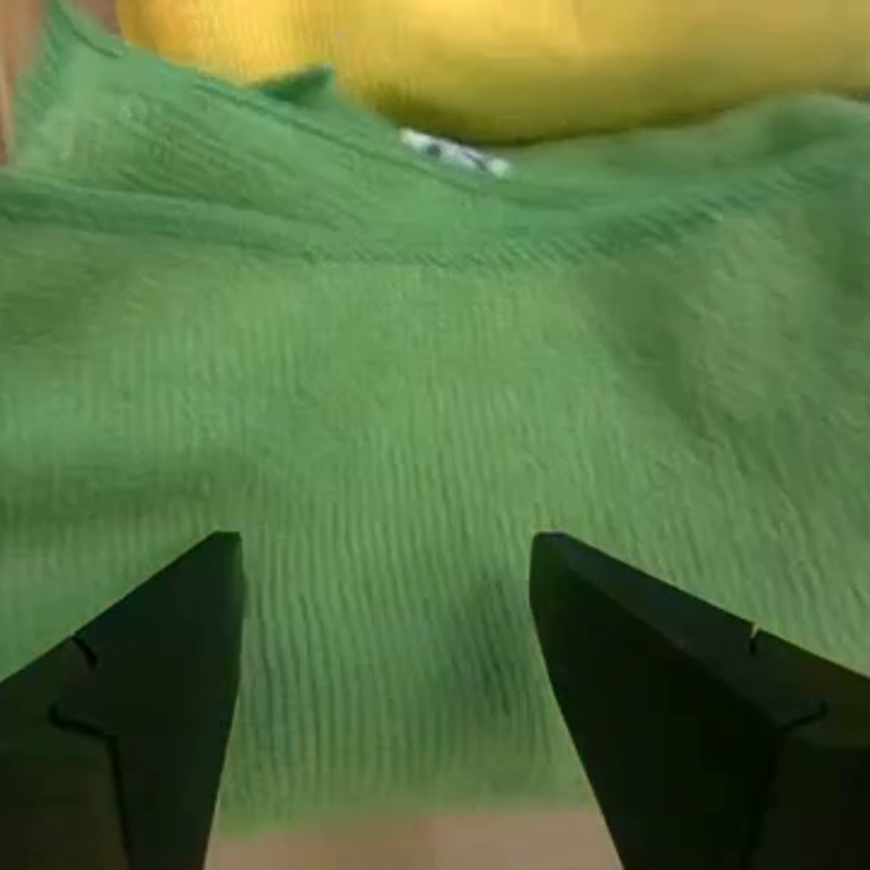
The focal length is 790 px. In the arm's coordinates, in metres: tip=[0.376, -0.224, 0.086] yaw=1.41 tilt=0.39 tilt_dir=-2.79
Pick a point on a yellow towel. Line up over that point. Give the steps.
Yellow towel: pixel (532, 56)
Going straight down, the gripper lands at: (424, 537)
Error right in the image ≈ 0.019 m
Error up in the image ≈ 0.091 m
Image right, in the arm's axes = (cos(yaw), sin(yaw)) = (cos(1.41), sin(1.41)) = (0.160, 0.987)
Image up, in the arm's axes = (-sin(yaw), cos(yaw)) = (-0.987, 0.160)
Move = error right × image right + error up × image up = 0.019 × (0.160, 0.987) + 0.091 × (-0.987, 0.160) = (-0.087, 0.033) m
Target = tip + move = (0.376, -0.224) + (-0.087, 0.033) = (0.289, -0.191) m
Distance to move = √((-0.087)² + 0.033²) = 0.093 m
Lined up already (within 0.02 m)? 0.093 ≥ 0.02, so no
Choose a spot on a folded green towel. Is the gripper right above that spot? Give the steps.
Folded green towel: pixel (457, 436)
Going straight down, the gripper lands at: (424, 537)
Error right in the image ≈ 0.005 m
Error up in the image ≈ 0.017 m
Image right, in the arm's axes = (cos(yaw), sin(yaw)) = (cos(1.41), sin(1.41)) = (0.160, 0.987)
Image up, in the arm's axes = (-sin(yaw), cos(yaw)) = (-0.987, 0.160)
Move = error right × image right + error up × image up = 0.005 × (0.160, 0.987) + 0.017 × (-0.987, 0.160) = (-0.016, 0.008) m
Target = tip + move = (0.376, -0.224) + (-0.016, 0.008) = (0.360, -0.216) m
Distance to move = √((-0.016)² + 0.008²) = 0.018 m
Lined up (within 0.02 m)? 0.018 < 0.02, so yes
